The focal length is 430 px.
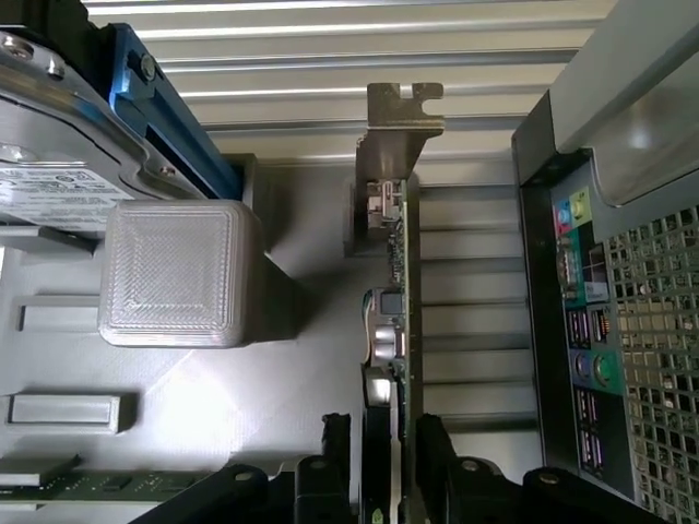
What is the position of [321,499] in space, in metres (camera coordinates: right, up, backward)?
(-0.005, -0.044, -0.081)

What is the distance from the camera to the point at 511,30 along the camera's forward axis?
249 millimetres

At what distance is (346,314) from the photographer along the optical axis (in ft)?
0.721

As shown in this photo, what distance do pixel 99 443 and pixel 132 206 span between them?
180 millimetres

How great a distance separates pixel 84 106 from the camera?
0.317 feet

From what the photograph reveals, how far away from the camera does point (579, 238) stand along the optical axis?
189 mm

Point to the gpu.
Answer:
(392, 274)

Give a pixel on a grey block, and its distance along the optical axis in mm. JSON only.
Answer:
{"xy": [176, 274], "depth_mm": 79}

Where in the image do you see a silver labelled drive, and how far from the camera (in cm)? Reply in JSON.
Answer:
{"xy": [44, 164], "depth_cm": 12.4}

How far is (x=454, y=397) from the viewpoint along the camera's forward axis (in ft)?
0.714

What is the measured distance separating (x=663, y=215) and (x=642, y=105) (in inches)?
2.12

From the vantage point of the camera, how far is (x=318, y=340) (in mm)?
218

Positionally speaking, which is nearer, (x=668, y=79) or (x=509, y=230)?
(x=668, y=79)

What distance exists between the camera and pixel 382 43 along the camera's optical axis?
24.9cm

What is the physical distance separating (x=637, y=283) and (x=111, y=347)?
0.234 metres

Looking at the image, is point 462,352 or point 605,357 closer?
point 605,357

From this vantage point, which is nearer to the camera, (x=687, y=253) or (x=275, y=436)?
(x=687, y=253)

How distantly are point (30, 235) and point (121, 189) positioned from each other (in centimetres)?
7.8

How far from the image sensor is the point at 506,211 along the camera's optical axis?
23.1cm

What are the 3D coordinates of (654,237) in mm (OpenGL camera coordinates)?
(102, 10, -142)
